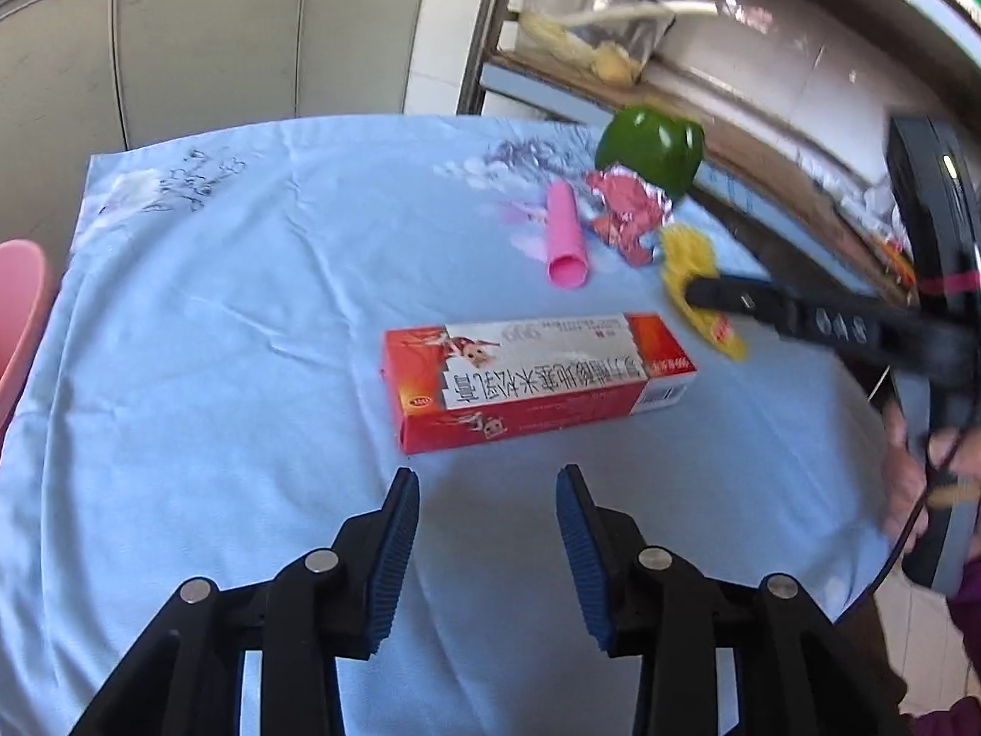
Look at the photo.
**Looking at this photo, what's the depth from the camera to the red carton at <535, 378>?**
roughly 16.4 cm

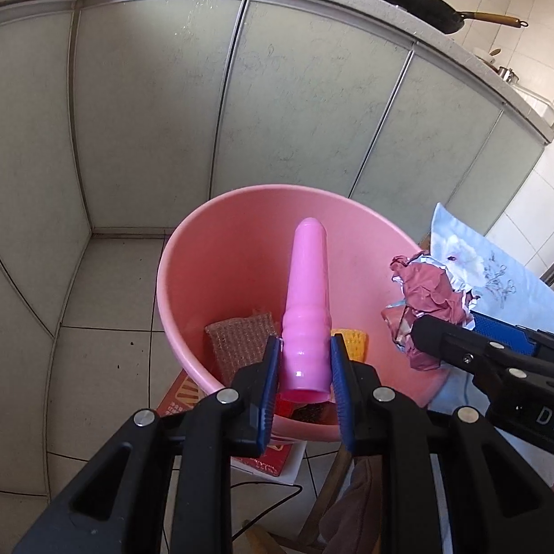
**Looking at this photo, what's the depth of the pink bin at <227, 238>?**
roughly 25.0 cm

